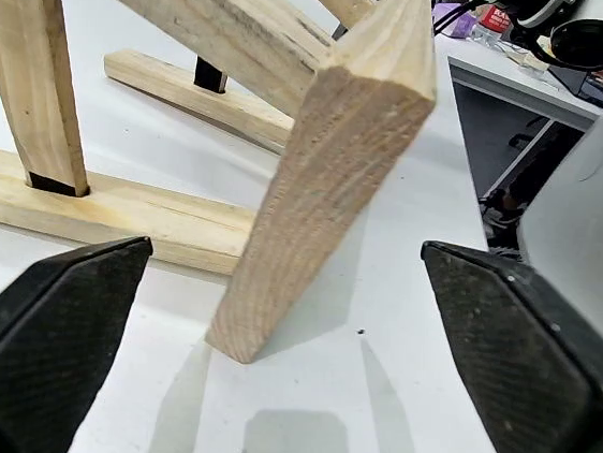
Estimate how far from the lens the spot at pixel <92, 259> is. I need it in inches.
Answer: 2.9 in.
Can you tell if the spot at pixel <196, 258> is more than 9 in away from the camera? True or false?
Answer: False.
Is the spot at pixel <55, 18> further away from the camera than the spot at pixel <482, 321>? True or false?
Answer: True.
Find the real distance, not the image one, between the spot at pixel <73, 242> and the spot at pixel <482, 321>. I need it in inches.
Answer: 7.2 in.
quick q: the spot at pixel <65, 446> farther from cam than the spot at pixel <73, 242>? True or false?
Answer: False.
